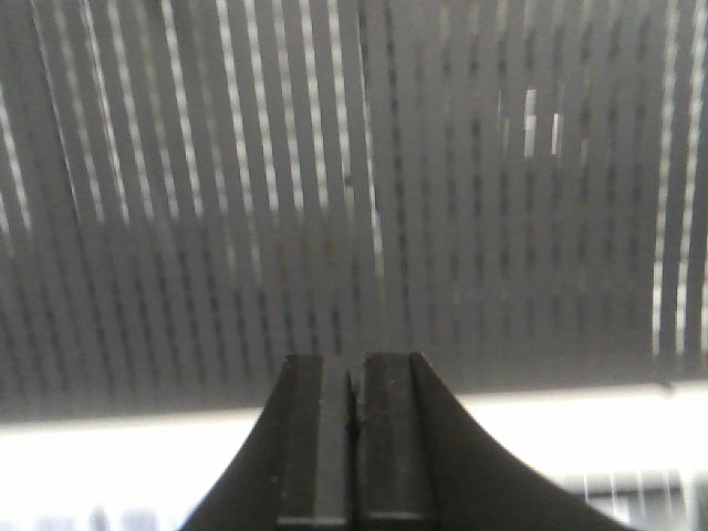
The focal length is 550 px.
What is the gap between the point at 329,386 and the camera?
9.6 cm

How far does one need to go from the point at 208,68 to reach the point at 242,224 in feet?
0.314

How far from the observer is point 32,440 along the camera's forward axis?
0.390 meters

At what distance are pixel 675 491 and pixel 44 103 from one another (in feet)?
1.507

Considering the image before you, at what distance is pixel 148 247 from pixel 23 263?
0.085 m

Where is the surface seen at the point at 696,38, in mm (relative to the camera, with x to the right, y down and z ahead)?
(195, -119, 312)

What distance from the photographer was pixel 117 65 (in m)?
0.327

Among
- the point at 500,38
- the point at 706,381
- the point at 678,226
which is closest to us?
the point at 500,38

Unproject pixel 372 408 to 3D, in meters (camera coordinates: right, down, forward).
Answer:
(0.003, 0.026, 0.089)

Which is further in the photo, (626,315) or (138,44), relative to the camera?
(626,315)

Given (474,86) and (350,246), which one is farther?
(350,246)

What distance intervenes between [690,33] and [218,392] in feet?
1.210

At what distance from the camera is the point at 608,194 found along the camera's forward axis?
0.337 metres

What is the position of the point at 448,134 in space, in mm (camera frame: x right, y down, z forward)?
(58, -68, 330)

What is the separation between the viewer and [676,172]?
0.333 meters

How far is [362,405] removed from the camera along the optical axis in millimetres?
91

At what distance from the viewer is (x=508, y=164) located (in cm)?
33.4

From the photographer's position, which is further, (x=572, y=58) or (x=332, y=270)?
(x=332, y=270)

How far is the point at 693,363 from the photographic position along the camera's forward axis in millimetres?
365

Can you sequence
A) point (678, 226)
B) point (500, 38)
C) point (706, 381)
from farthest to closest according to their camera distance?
point (706, 381)
point (678, 226)
point (500, 38)

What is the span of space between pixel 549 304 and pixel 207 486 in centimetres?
25.4

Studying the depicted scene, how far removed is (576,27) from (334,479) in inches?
12.32

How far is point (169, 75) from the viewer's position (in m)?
0.327
